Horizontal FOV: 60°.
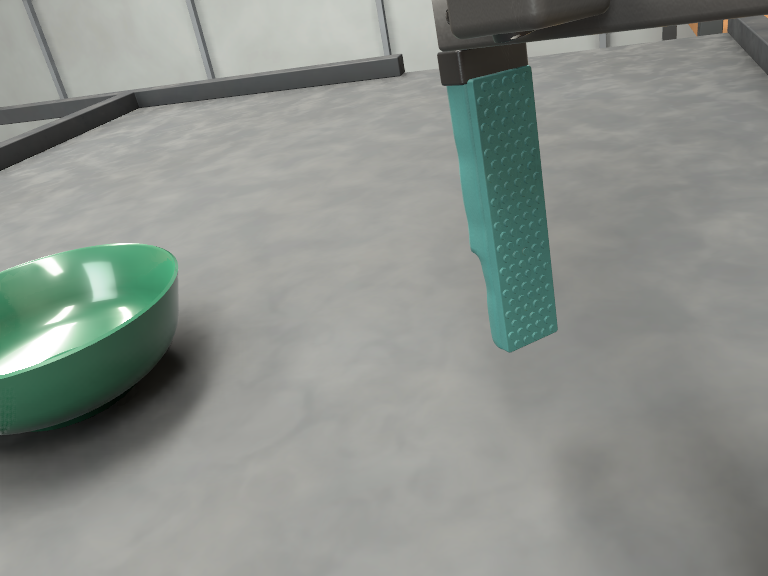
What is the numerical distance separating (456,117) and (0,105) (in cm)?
392.8

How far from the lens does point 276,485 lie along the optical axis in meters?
0.281

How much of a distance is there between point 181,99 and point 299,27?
182.6 centimetres

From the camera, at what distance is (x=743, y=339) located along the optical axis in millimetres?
315

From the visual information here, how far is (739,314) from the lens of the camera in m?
0.333

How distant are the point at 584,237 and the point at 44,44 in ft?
11.358

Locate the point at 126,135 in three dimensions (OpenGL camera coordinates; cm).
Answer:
(-39.1, 23.2, -101.3)

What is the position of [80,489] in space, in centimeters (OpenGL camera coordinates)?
(-13.7, -9.1, -30.0)

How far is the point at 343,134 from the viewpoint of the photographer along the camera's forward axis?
0.791 metres

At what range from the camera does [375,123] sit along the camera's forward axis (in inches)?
31.99

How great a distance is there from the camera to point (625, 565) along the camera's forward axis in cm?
22.0

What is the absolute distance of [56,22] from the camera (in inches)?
123.86

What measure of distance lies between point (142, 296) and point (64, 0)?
326.1 centimetres

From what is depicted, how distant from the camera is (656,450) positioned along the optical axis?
262mm

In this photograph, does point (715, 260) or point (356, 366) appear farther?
point (715, 260)

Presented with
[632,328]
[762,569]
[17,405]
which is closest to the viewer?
[762,569]

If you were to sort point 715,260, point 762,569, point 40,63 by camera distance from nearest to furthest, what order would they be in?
point 762,569 < point 715,260 < point 40,63

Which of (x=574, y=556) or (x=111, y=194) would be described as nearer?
(x=574, y=556)

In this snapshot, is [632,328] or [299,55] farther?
[299,55]

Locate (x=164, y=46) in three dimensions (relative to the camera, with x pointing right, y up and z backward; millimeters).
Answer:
(-1005, 1106, -3054)

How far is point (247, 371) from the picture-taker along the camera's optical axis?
364mm

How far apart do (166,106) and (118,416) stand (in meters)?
0.959

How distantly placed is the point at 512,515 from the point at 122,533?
157mm
